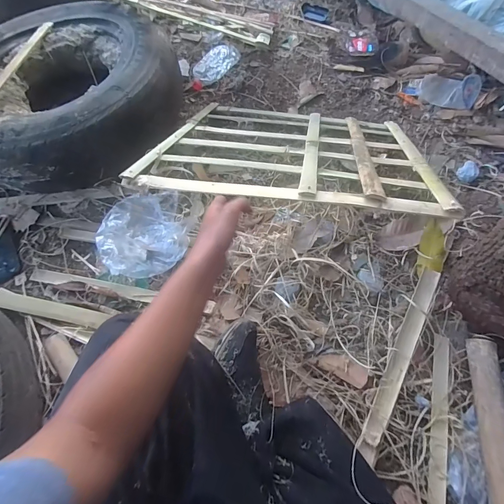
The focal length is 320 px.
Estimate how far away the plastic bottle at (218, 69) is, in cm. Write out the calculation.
Opposite edges: (193, 86), (235, 47)
True span: about 18.2 cm
Span in the image = sqrt((235 - 193)^2 + (86 - 47)^2) = 57 px
Depth = focal length * true span / span in the image = 320 * 18.2 / 57 = 102.2 cm
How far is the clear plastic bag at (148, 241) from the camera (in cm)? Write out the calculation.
Opposite edges: (95, 237), (188, 237)
True span: about 20.5 cm
Span in the image = 188 - 95 = 93 px
Depth = focal length * true span / span in the image = 320 * 20.5 / 93 = 70.5 cm
